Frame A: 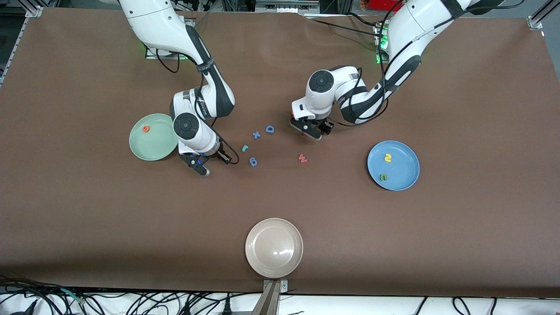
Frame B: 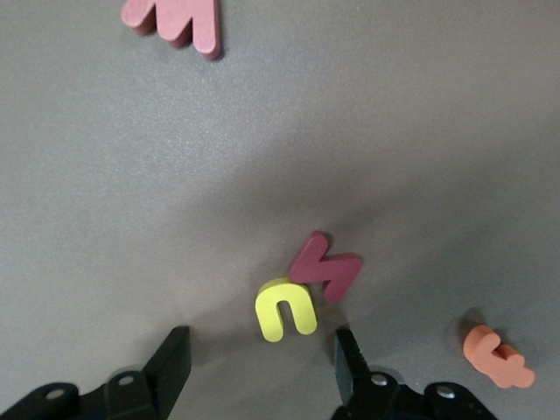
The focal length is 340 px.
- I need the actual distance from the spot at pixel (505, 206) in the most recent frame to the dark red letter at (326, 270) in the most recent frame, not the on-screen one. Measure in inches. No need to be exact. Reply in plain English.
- Straight-line distance, the spot at pixel (505, 206) in the most recent frame to the dark red letter at (326, 270) in the most recent frame: 3 inches.
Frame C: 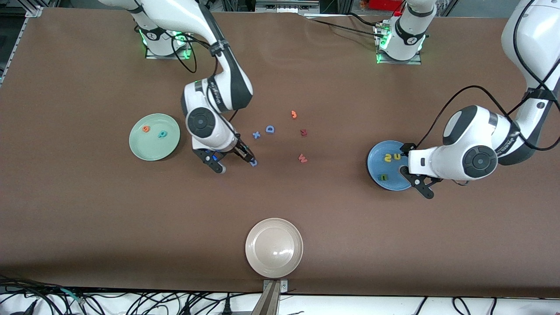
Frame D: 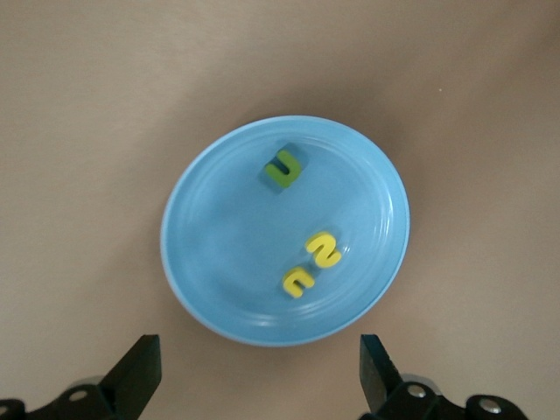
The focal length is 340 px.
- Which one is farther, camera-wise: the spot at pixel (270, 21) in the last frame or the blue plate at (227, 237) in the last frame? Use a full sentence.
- Of the spot at pixel (270, 21) in the last frame and the blue plate at (227, 237) in the last frame, the more remote from the camera is the blue plate at (227, 237) in the last frame.
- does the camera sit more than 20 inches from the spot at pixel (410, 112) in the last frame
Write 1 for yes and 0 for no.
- 0
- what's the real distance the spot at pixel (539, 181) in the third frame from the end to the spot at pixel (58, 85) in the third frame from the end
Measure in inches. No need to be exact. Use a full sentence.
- The spot at pixel (539, 181) in the third frame from the end and the spot at pixel (58, 85) in the third frame from the end sit about 8 inches from each other.
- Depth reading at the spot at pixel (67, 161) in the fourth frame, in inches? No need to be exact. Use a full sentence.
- The camera sees the spot at pixel (67, 161) in the fourth frame at a depth of 10 inches.
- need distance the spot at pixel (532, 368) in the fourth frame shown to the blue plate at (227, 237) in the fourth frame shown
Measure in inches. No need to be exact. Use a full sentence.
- As the crow flies, the spot at pixel (532, 368) in the fourth frame shown to the blue plate at (227, 237) in the fourth frame shown is 16 inches.
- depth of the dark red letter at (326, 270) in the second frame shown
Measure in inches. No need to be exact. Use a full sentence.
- Measured from the camera, the dark red letter at (326, 270) in the second frame shown is 5 inches away.
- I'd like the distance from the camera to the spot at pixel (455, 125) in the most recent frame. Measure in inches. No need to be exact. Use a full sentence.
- The distance from the camera to the spot at pixel (455, 125) in the most recent frame is 11 inches.
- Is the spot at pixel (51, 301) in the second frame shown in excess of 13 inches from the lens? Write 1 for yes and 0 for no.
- 0
